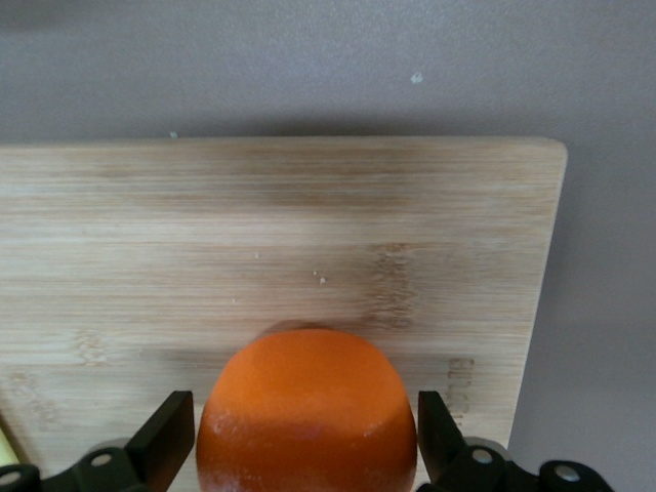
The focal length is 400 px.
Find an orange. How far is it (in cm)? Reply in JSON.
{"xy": [305, 412], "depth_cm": 11.7}
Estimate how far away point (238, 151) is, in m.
0.132
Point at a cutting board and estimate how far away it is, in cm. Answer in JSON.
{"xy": [154, 255], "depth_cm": 14.7}
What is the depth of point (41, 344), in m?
0.164
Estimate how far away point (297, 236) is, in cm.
14.2
